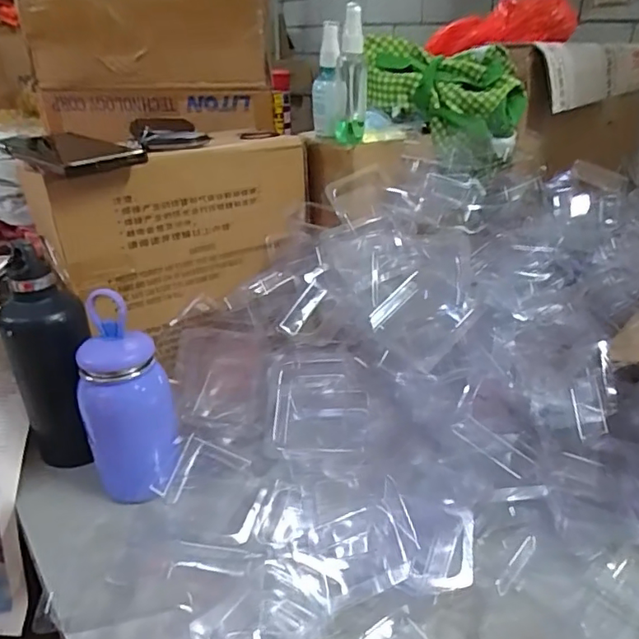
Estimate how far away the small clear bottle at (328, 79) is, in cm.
61.9
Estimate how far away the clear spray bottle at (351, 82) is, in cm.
59.5
